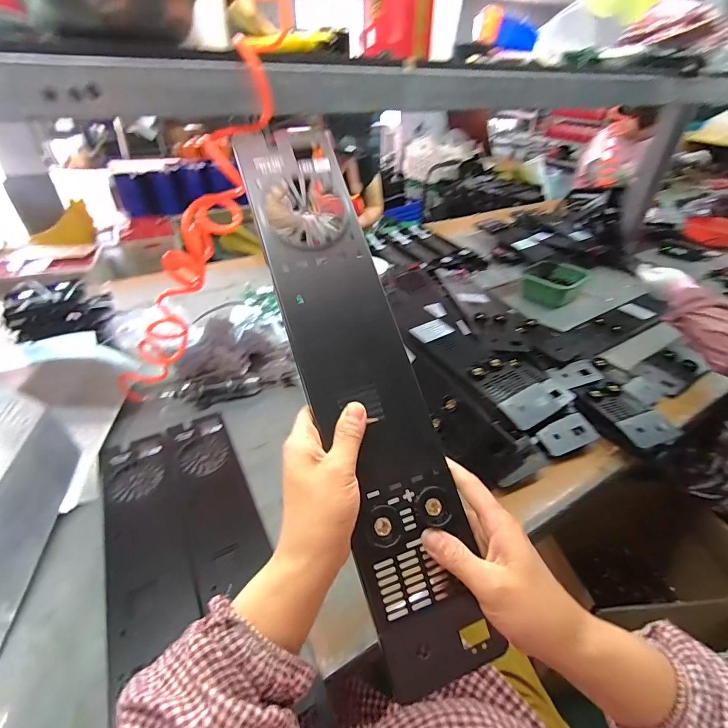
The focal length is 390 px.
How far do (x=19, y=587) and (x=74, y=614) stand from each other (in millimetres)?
71

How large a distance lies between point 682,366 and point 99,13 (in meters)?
1.145

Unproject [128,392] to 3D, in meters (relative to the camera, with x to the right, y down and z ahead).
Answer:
(-0.440, 0.053, 0.721)

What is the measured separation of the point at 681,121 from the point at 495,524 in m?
1.539

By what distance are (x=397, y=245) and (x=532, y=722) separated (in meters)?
1.385

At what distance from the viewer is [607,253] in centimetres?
133.7

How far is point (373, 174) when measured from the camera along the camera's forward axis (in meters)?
1.647

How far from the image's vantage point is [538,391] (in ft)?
2.096

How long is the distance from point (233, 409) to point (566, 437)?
619 millimetres

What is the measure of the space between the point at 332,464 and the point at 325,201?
25.1cm

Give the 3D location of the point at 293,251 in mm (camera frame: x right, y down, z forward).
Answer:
(-65, -103, 353)

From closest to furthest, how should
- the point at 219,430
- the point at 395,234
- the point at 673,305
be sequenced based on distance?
the point at 219,430 → the point at 673,305 → the point at 395,234

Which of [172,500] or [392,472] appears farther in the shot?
[172,500]

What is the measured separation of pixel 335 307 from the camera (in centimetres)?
35.0

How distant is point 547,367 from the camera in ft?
2.547

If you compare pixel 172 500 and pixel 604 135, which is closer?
pixel 172 500

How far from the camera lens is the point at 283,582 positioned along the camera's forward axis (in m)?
0.254

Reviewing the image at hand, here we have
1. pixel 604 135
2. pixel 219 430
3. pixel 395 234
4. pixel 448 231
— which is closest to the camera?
pixel 219 430

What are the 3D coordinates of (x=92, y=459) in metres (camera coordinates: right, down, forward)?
(-0.440, 0.155, 0.628)

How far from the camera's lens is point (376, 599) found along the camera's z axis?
0.950ft

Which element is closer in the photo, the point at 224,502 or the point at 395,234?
the point at 224,502

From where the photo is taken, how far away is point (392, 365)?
34.3 cm

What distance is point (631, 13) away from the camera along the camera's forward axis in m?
1.220
